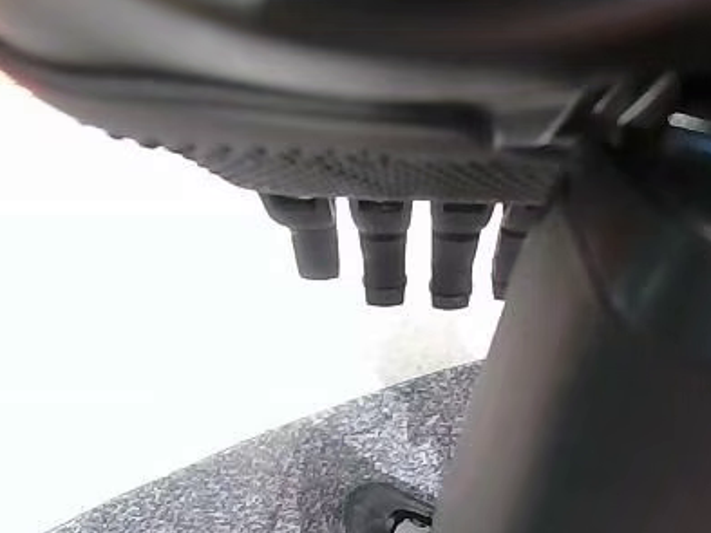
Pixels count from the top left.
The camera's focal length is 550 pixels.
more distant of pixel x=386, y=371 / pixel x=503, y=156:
Pixel x=386, y=371.
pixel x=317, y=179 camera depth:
85 millimetres.
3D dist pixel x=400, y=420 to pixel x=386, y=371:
48 millimetres.
